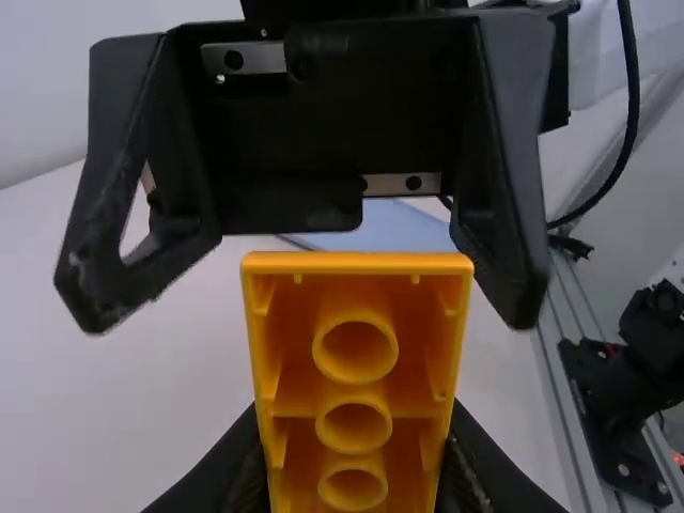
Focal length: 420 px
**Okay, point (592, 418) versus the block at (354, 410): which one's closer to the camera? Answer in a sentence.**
Comparing point (592, 418) and the block at (354, 410), the smaller distance from the camera belongs to the block at (354, 410).

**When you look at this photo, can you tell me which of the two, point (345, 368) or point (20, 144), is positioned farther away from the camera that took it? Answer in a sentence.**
Comparing point (20, 144) and point (345, 368), the more distant object is point (20, 144).

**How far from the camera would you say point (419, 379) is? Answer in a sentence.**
The distance between the lens and point (419, 379) is 7.7 cm.

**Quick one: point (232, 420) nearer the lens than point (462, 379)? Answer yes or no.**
yes

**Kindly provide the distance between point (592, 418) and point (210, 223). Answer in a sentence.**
Between point (592, 418) and point (210, 223), the distance is 48.7 cm.

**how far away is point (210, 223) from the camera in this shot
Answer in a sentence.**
Point (210, 223) has a depth from the camera of 14.0 cm.

